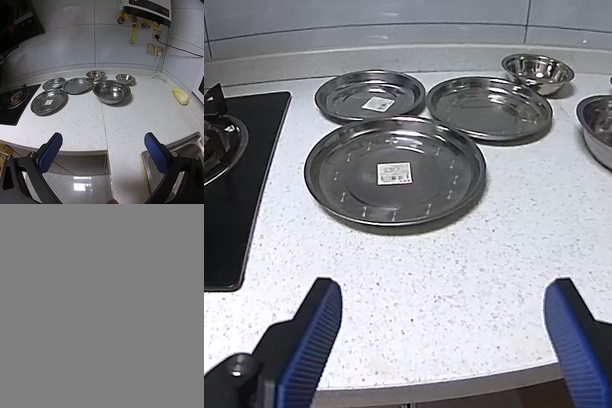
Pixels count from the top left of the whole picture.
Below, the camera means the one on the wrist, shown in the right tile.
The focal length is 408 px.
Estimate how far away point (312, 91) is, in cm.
64.9
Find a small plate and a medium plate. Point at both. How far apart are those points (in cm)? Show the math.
Small plate: at (371, 95), depth ≈ 63.9 cm
Medium plate: at (491, 108), depth ≈ 62.7 cm
Offset in the image plane ≈ 19.2 cm
Depth offset = 63.9 - 62.7 = 1.2 cm
Distance = sqrt(offset in the image plane^2 + depth offset^2) = sqrt(19.2^2 + 1.2^2) = 19.2 cm
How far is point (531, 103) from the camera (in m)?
0.629
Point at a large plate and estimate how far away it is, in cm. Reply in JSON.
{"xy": [395, 172], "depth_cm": 48.5}
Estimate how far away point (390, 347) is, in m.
0.309
